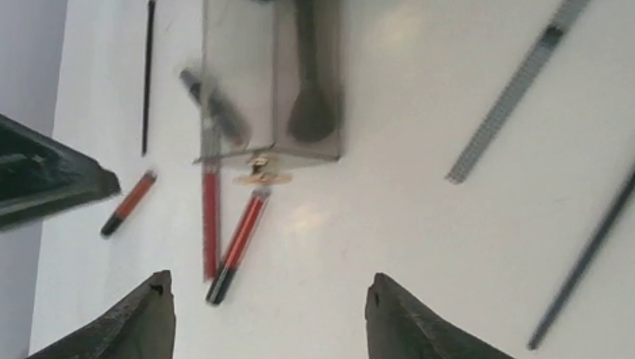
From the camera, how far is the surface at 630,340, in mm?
270 millimeters
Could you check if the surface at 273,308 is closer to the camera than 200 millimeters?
nope
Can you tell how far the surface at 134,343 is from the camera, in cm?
10.1 centimeters
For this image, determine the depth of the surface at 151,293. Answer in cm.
12.3 centimeters
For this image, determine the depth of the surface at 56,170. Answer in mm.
280 millimeters
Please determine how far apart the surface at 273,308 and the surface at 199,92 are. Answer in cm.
20.3 centimeters
